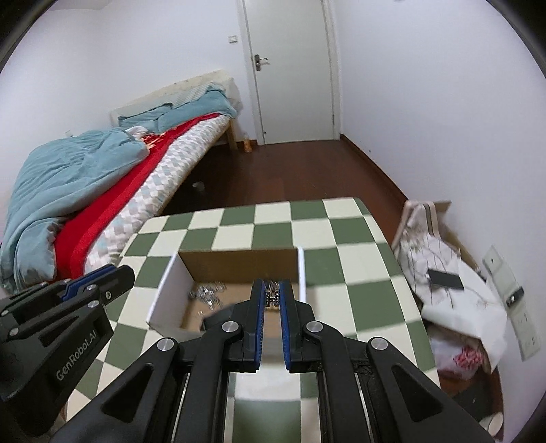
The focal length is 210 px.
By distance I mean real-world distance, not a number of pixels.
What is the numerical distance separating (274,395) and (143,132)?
212.7 centimetres

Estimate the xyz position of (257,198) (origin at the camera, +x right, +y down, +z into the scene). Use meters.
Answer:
(-0.092, -0.209, 1.330)

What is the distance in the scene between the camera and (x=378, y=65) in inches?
36.36

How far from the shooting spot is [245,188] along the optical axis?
145.2 centimetres

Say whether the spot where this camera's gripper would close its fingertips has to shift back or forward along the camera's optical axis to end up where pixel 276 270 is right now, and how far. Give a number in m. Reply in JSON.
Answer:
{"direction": "forward", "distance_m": 0.160}

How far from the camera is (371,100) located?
1.19 metres

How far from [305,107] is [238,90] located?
0.71m

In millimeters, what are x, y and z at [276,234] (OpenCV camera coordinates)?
(9, 6, 388)

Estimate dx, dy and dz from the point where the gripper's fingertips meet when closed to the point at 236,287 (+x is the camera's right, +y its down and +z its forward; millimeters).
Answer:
(-53, 47, 176)

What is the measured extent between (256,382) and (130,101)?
2766 mm

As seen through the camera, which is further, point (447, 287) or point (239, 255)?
point (447, 287)

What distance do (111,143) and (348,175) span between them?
151.5 centimetres

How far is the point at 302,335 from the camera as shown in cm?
7.1

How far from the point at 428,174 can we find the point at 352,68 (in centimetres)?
124.6

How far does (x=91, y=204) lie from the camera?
510 mm

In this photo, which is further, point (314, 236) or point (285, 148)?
point (285, 148)

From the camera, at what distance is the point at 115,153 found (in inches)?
25.51

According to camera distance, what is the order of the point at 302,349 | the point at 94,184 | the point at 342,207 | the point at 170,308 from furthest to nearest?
the point at 94,184 → the point at 342,207 → the point at 170,308 → the point at 302,349

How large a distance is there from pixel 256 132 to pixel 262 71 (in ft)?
2.26

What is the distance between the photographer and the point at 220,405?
1.56 inches

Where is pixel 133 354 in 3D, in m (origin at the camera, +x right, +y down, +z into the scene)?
(-0.203, 0.181, 0.219)

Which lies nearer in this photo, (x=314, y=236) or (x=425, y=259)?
(x=314, y=236)

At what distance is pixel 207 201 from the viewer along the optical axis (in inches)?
54.32

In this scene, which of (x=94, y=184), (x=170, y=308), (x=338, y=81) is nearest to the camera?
(x=170, y=308)

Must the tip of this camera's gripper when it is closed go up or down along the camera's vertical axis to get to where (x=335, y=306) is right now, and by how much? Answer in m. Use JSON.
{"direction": "down", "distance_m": 0.065}

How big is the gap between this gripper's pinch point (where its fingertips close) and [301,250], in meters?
0.13

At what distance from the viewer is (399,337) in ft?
0.68
